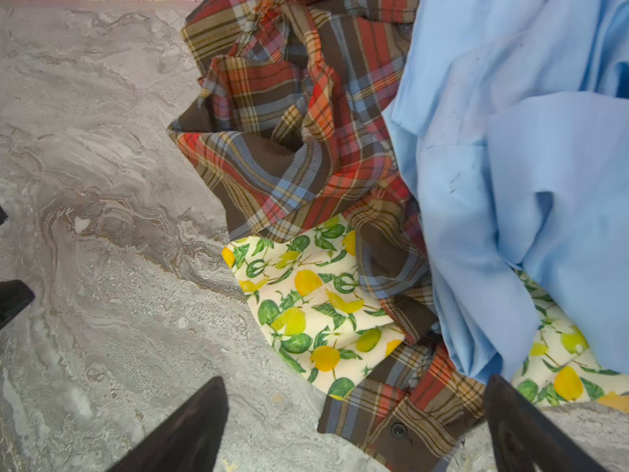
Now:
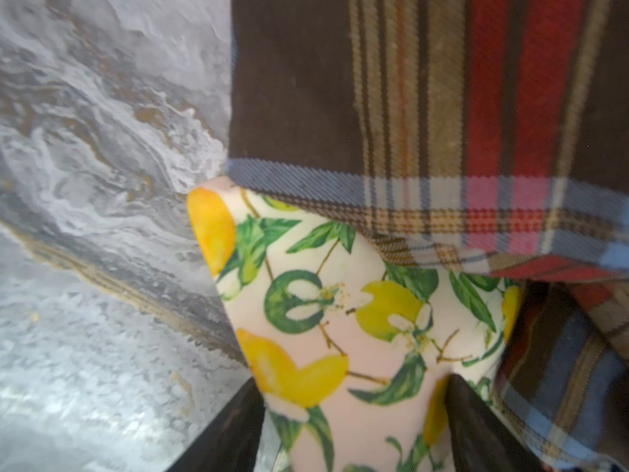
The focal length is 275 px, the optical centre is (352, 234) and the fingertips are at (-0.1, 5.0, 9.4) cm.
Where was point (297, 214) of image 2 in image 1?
[247, 240]
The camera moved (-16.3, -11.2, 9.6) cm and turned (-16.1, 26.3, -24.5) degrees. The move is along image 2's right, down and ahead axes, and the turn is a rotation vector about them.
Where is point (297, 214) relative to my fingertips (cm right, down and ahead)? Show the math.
Same point in image 1: (247, 240)
Lens distortion: small
Corrected for the turn = (247, 240) rotated by (16.1, -26.3, 24.5) degrees = (75, 47)
Shift in x = 75 - 297 = -222 px
Pixels from centre = 75 - 352 = -277 px
Depth = (focal length · move right - pixels from centre · move ahead) / shift = (275 · (-16.3) - (-277) · 9.6) / (-222) = (-4482.5 - (-2659.2)) / (-222) = -1823.3 / (-222) = 8.2 cm
Right of the camera = (x - centre x) · depth / focal length = (297 - 352) · 8.2 / 275 = -1.6 cm
Down from the camera = (y - centre y) · depth / focal length = (214 - 234) · 8.2 / 275 = -0.6 cm
From the fingertips = (right, down, depth) - fingertips = (-1.6, -0.6, 8.2) - (-0.1, 5.0, 9.4) = (-1.5, -5.6, -1.2) cm
Between the fingers? no
